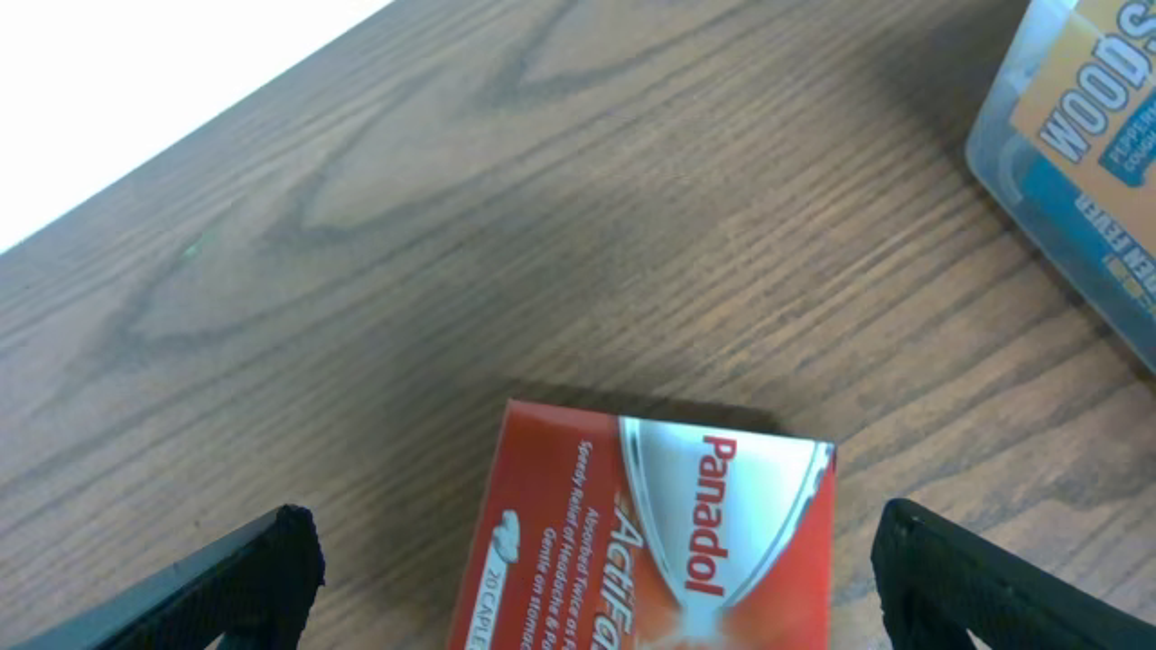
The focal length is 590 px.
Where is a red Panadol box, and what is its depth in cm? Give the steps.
Position in the image: (652, 540)
Edge pixels: (479, 525), (829, 543)
Size in pixels = sqrt((829 - 479)**2 + (543 - 525)**2) = 350 px
Actual size ~ 8.5 cm
Distance = focal length * actual size / size in pixels = 590 * 8.5 / 350 = 14.3 cm
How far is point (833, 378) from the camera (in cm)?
17.9
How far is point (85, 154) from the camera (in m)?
0.271
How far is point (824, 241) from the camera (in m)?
0.198
